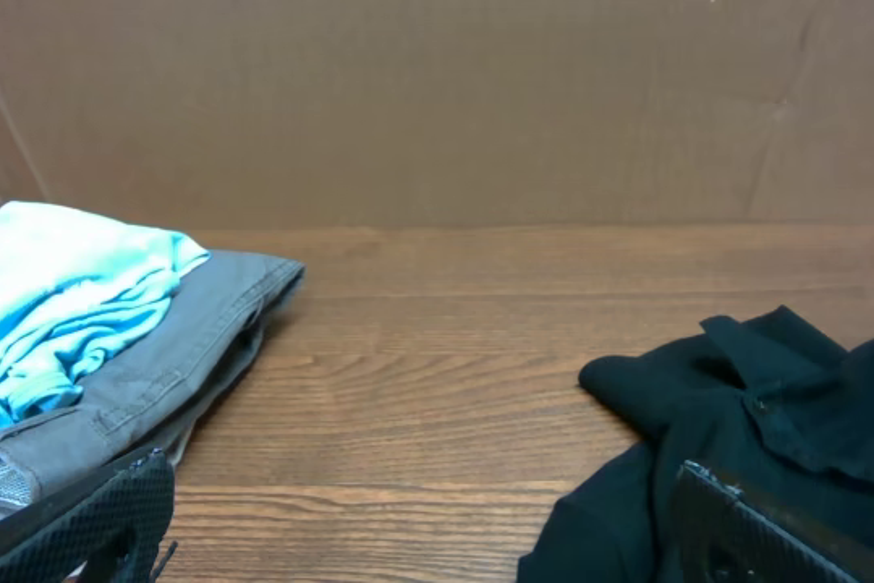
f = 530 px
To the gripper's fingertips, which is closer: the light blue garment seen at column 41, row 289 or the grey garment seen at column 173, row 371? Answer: The grey garment.
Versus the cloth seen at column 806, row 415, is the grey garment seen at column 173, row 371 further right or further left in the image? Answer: Left.
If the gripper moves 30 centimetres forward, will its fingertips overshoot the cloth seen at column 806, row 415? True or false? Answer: True.
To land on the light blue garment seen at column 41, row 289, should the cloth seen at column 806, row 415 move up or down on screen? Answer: Up.
